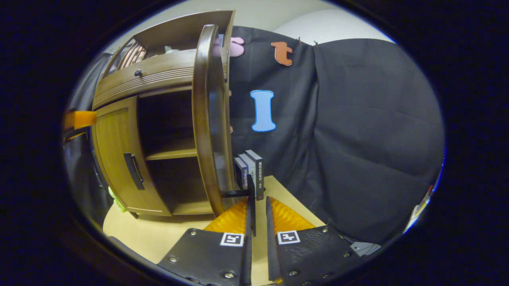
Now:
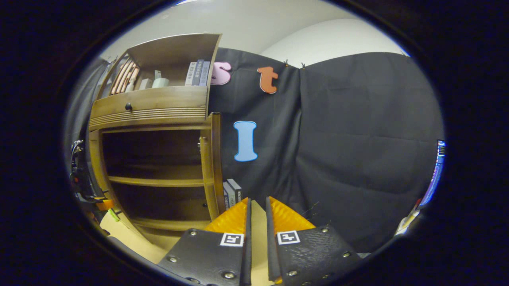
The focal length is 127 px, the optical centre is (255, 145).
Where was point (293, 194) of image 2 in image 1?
[311, 169]
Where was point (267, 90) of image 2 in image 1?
[283, 62]
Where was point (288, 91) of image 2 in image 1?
[303, 64]
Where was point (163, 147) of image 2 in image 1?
[175, 119]
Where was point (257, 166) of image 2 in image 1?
[275, 136]
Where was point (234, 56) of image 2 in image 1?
[246, 32]
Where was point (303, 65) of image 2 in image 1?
[316, 43]
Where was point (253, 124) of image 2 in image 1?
[271, 93]
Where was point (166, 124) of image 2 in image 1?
[182, 83]
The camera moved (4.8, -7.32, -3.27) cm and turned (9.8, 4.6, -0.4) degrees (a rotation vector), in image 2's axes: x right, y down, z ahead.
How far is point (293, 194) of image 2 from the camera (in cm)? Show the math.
Match in image 1: (311, 169)
Lens distortion: too large to triangulate
Depth ≈ 92.7 cm
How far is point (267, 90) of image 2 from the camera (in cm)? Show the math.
Match in image 1: (283, 62)
Lens distortion: too large to triangulate
Depth ≈ 84.5 cm
